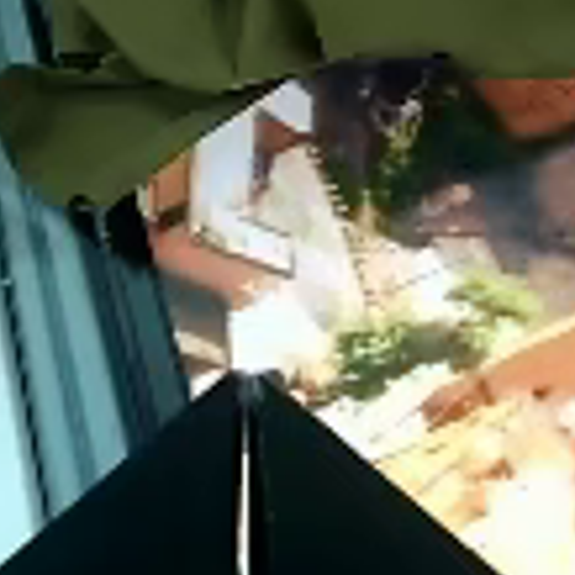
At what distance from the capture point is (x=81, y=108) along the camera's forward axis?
1.980ft

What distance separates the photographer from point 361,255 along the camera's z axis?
20.22 inches

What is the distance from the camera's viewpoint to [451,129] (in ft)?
1.78

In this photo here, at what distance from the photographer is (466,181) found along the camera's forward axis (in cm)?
52.2

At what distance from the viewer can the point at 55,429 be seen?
0.51 metres

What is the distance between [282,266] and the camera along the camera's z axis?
521 millimetres

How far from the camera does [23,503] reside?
0.49 m

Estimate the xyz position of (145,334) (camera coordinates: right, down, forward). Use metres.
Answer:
(-0.062, 0.021, 0.526)

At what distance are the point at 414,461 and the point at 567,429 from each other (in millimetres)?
56

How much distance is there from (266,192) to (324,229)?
3.9 centimetres

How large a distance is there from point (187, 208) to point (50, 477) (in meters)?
0.14

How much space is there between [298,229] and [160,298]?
6.8cm

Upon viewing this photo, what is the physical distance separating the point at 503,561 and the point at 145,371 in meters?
0.18

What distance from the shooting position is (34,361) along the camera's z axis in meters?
0.53

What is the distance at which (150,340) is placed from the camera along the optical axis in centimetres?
52.3

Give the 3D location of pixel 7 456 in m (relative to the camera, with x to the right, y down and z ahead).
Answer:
(-0.117, 0.071, 0.503)

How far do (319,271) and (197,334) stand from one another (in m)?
0.06

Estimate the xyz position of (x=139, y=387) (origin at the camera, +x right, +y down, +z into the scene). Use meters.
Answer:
(-0.062, 0.042, 0.508)
